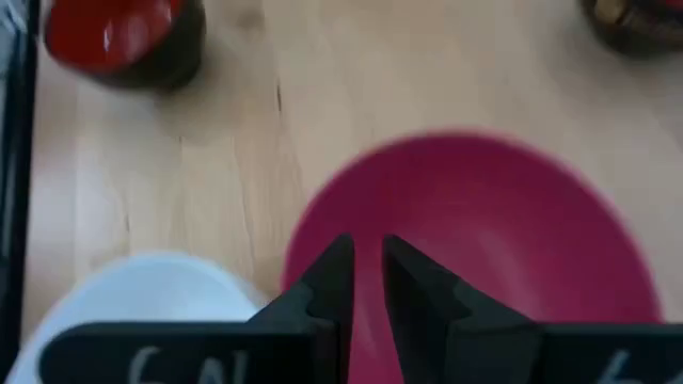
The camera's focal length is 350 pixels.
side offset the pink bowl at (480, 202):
2.7 in to the right.
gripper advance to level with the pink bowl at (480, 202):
3.2 in.
